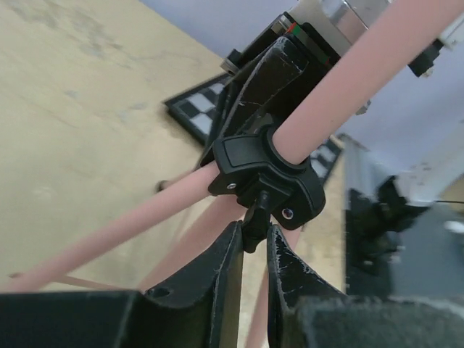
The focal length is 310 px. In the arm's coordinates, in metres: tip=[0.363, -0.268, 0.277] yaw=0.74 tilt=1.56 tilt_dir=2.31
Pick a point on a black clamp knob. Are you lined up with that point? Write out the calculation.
Black clamp knob: at (277, 186)
Where the gripper would land, going straight down: (124, 344)
Error right in the image ~ 0.007 m
Error up in the image ~ 0.021 m
Image right, in the arm's axes = (cos(yaw), sin(yaw)) = (cos(0.74), sin(0.74)) = (0.738, 0.674)
Image up, in the arm's axes = (-sin(yaw), cos(yaw)) = (-0.674, 0.738)
Move = error right * image right + error up * image up = 0.007 * (0.738, 0.674) + 0.021 * (-0.674, 0.738) = (-0.009, 0.020) m
Goal = tip + move = (0.363, -0.268) + (-0.009, 0.020) = (0.354, -0.248) m
Distance to move = sqrt((-0.009)**2 + 0.020**2) = 0.022 m
Lined up (within 0.02 m)? 0.022 >= 0.02, so no
